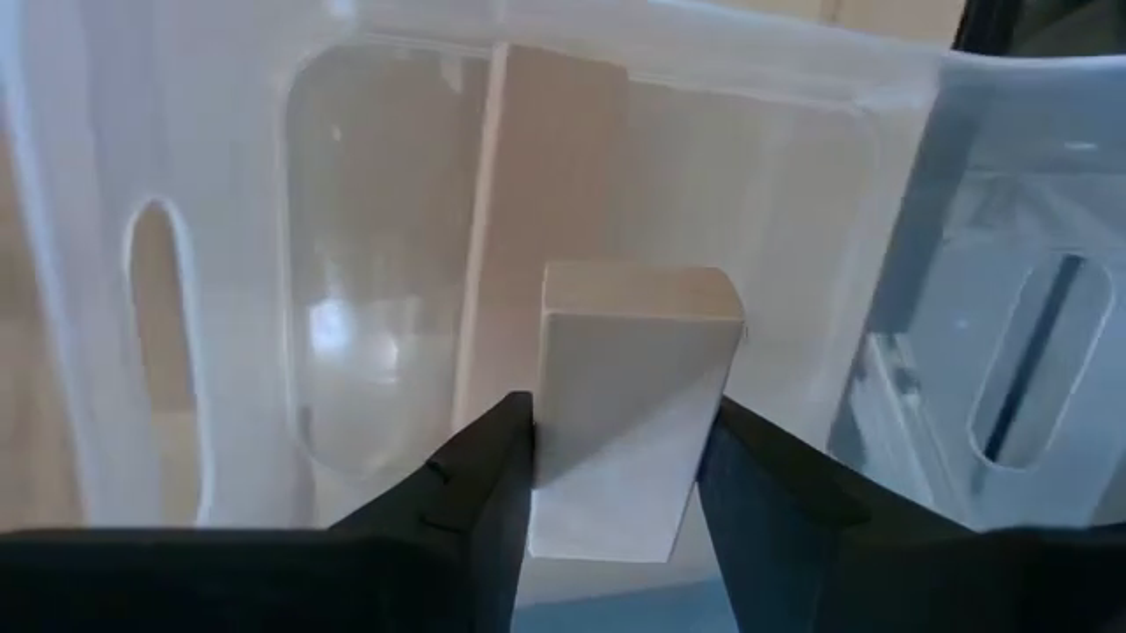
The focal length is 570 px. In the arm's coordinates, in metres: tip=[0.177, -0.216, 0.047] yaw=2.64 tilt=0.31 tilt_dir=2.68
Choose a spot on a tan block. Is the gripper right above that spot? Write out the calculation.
Tan block: at (628, 405)
Where the gripper would land: (618, 421)
Offset right in the picture ≈ -0.004 m
Offset up in the picture ≈ 0.011 m
Picture right, in the arm's axes = (cos(yaw), sin(yaw)) = (cos(2.64), sin(2.64)) = (-0.877, 0.481)
Picture up, in the arm's axes = (-sin(yaw), cos(yaw)) = (-0.481, -0.877)
Move = offset right * picture right + offset up * picture up = -0.004 * (-0.877, 0.481) + 0.011 * (-0.481, -0.877) = (-0.002, -0.012) m
Target = tip + move = (0.177, -0.216) + (-0.002, -0.012) = (0.175, -0.228) m
Length of the move = sqrt((-0.002)^2 + (-0.012)^2) = 0.012 m
Lined up (within 0.02 m)? 0.012 < 0.02, so yes
